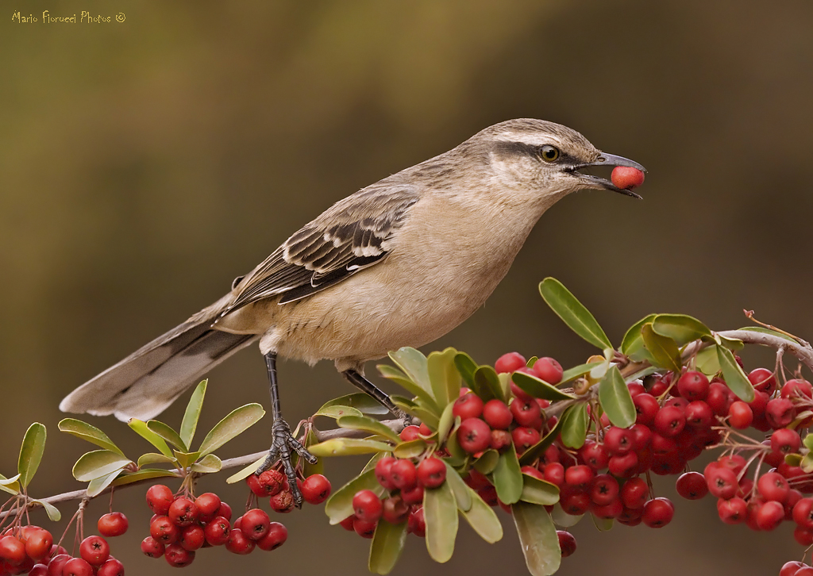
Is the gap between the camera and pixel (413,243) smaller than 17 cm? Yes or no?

no

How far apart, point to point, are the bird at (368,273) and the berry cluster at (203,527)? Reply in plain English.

Around 12.4 cm, point to point.

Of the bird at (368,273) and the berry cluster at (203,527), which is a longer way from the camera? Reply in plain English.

Looks like the bird.

